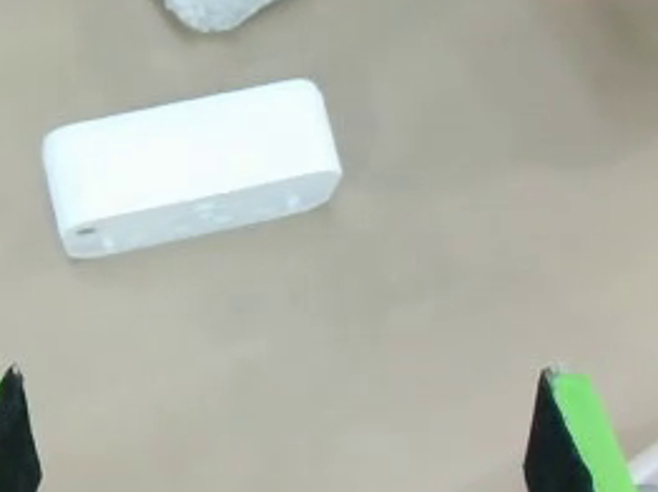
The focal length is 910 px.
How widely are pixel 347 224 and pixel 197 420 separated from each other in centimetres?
12.8

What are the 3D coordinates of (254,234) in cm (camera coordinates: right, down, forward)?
(-3.8, -0.6, 46.9)

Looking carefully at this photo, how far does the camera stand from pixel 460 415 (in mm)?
463

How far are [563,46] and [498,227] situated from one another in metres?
0.124

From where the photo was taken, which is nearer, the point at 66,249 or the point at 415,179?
the point at 66,249

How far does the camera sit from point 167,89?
0.481 m

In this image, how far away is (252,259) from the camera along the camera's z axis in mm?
466

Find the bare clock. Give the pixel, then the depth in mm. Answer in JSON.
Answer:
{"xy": [192, 164], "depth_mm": 399}

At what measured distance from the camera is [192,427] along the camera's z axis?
43.9 centimetres

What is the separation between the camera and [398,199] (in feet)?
1.596

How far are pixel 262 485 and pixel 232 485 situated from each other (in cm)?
1.5

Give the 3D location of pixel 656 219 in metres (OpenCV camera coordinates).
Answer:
(0.191, -0.012, 0.510)

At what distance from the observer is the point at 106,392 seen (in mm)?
436

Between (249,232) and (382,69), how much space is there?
0.121m

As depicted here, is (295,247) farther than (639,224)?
No

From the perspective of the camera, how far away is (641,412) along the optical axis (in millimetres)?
480

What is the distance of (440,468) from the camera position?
1.491ft

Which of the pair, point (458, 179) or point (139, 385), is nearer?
point (139, 385)
